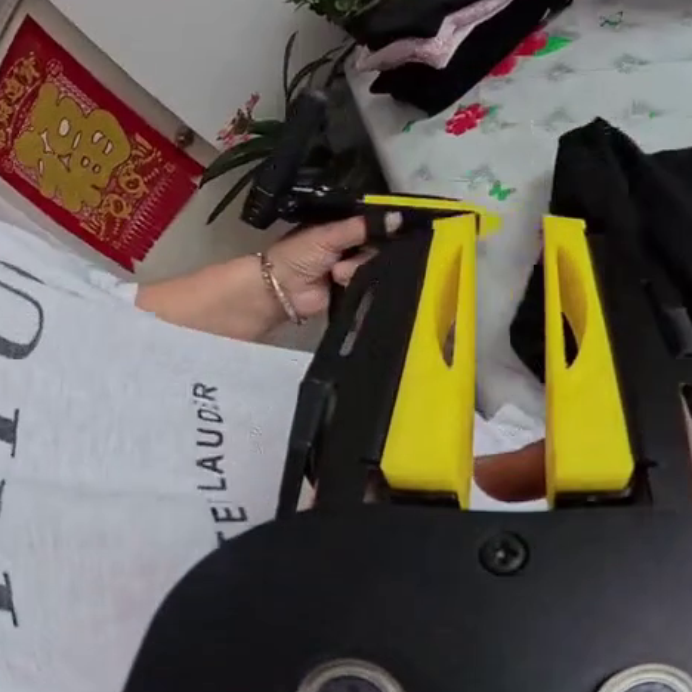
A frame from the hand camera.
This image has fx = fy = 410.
[request] What's nearer the camera in this picture, the point at (476, 89) or the point at (136, 130)?
[reply] Pretty sure it's the point at (476, 89).
[request] What's nearer the camera in this picture, the point at (225, 86) or the point at (457, 43)?
[reply] Pretty sure it's the point at (457, 43).
[request] What's nearer the camera in this picture, the point at (129, 119) or the point at (530, 525)?
[reply] Pretty sure it's the point at (530, 525).
[request] How far away from the viewer does the point at (417, 28) sit?
[reply] About 547 mm from the camera.
[request] Between the point at (530, 525) and the point at (417, 28), how far is it?
[reply] Approximately 736 mm.
[request] If you stretched a string from the point at (457, 43) straight to the point at (476, 89), how long would it be?
[reply] Somewhere around 98 mm.
